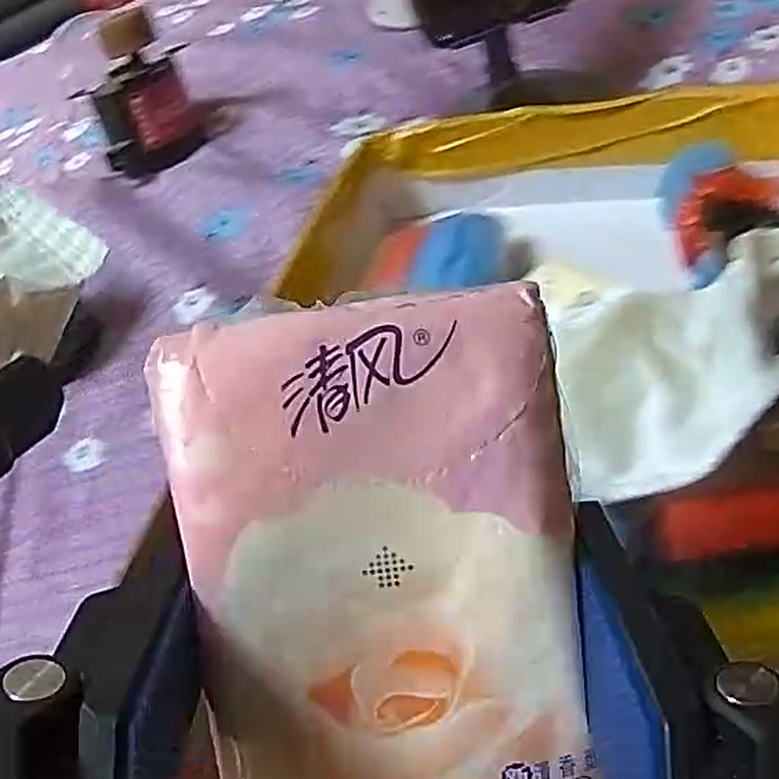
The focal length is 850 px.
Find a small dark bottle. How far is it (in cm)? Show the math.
Location: (152, 123)
Endpoints: (97, 114), (177, 70)
Size in the image = √((177 − 97)² + (114 − 70)²) = 91 px
Real size ≈ 5.2 cm
Depth = focal length × real size ÷ size in the image = 850 × 5.2 ÷ 91 = 48.6 cm
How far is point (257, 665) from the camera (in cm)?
9.4
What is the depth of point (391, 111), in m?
0.450
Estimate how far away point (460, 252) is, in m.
0.300
